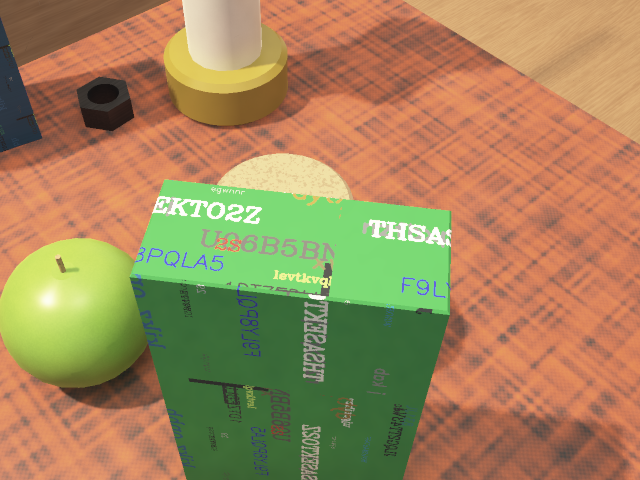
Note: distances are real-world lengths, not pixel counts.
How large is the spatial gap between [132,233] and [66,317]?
0.116 meters

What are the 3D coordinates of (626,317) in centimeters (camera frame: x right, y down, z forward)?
(16.7, 4.2, 41.0)

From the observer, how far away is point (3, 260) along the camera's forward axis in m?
0.424

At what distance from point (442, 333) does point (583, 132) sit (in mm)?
335

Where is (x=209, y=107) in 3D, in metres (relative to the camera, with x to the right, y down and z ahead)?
(-0.071, -0.085, 0.483)

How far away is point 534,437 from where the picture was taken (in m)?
0.364

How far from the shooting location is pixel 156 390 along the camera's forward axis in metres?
0.375

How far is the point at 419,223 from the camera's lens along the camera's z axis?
231 mm

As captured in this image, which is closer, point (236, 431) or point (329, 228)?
point (329, 228)

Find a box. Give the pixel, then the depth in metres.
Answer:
(292, 329), 0.227 metres

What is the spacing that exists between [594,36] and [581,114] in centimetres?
147.0

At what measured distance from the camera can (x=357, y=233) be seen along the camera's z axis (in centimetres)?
22.8

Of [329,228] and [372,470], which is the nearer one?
[329,228]

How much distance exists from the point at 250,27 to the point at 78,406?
0.807 feet

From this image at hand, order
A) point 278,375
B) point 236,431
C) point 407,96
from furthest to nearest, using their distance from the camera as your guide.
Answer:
point 407,96
point 236,431
point 278,375

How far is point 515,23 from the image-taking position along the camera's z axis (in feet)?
6.121

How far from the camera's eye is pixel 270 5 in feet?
1.934

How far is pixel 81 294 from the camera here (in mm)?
332
